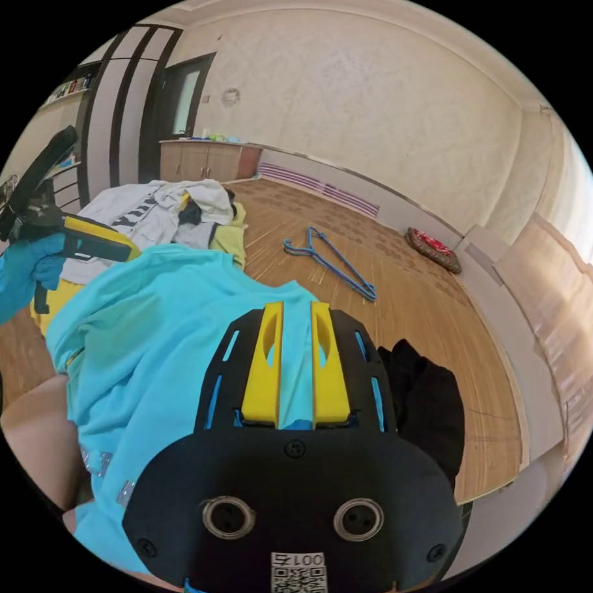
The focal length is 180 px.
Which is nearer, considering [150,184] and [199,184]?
[199,184]

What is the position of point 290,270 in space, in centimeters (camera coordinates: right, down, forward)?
(-1.7, -7.9, 55.9)

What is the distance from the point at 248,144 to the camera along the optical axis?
1393 millimetres

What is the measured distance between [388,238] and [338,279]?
1.036 m

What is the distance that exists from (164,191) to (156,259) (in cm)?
32.1

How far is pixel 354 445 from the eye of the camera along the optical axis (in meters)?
0.042

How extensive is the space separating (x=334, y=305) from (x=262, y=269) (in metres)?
0.229

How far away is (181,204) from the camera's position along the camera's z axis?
0.432 m

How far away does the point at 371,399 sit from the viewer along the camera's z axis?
6.1 centimetres

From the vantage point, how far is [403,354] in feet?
1.142

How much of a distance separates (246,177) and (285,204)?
0.913 m

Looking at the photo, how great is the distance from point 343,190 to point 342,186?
0.163ft

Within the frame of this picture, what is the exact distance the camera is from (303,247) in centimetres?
70.5

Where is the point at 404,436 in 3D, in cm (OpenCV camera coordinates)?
(16.3, 20.5, 19.4)

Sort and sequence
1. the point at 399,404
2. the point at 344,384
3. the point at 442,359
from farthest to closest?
the point at 442,359 > the point at 399,404 > the point at 344,384

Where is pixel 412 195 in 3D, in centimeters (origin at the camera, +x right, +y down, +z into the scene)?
(119.0, -104.2, 150.7)

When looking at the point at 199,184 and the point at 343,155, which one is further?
the point at 343,155

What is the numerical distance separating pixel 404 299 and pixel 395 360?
1.370 feet

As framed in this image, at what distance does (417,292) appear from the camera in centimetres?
77.5

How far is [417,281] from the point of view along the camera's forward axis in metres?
0.879

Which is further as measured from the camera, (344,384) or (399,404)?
(399,404)

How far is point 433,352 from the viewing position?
19.34 inches

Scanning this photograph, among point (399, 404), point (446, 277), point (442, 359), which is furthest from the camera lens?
point (446, 277)
